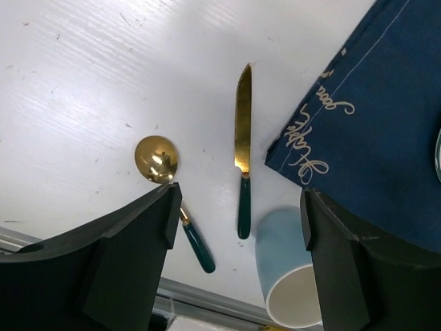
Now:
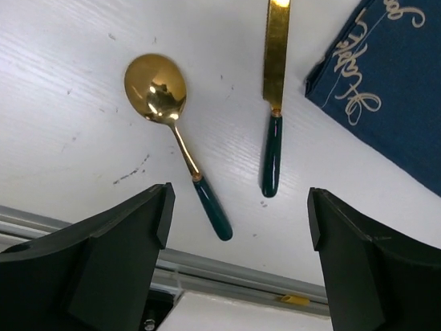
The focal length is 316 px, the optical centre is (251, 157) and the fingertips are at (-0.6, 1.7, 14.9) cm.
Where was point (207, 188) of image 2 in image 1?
[194, 231]
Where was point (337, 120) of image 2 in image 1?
[293, 180]
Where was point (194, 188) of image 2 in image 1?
[183, 231]
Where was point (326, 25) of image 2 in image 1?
[279, 115]
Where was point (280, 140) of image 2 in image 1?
[249, 195]
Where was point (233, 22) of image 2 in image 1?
[211, 114]
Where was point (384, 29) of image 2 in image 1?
[323, 116]
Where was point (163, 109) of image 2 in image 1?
[161, 172]
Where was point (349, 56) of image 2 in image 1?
[297, 135]
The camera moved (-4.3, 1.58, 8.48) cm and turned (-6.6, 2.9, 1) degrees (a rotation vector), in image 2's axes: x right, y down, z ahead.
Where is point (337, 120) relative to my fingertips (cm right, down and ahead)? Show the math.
In image 1: (293, 180)
Lens distortion: small
Without the rotation = (293, 180) rotated by (6.6, -2.9, -1) degrees = (277, 143)
Parallax in x = 277 - 337 = -60 px
Pixels from centre = 277 - 251 = 26 px
Depth = (focal length * move right - pixels from centre * move ahead) / parallax = (316 * (-4.3) - 26 * 8.48) / (-60) = (-1358.8 - 220.48) / (-60) = -1579.28 / (-60) = 26.3 cm
Right of the camera: about 7.3 cm
Down from the camera: about -3.2 cm
Offset = (right, down, depth) - fingertips = (7.3, -3.2, 26.3) - (-0.6, 1.7, 14.9) = (7.9, -4.9, 11.4) cm
Would closing now pinch that exact spot? no
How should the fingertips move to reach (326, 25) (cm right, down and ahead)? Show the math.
In image 1: (279, 115)
Lens distortion: small
Without the rotation = (279, 115) rotated by (6.6, -2.9, -1) degrees = (262, 77)
Parallax in x = 262 - 326 = -64 px
Pixels from centre = 262 - 251 = 11 px
Depth = (focal length * move right - pixels from centre * move ahead) / parallax = (316 * (-4.3) - 11 * 8.48) / (-64) = (-1358.8 - 93.28) / (-64) = -1452.08 / (-64) = 22.7 cm
Right of the camera: about 5.5 cm
Down from the camera: about -9.6 cm
Offset = (right, down, depth) - fingertips = (5.5, -9.6, 22.7) - (-0.6, 1.7, 14.9) = (6.1, -11.3, 7.8) cm
Would closing now pinch that exact spot? no
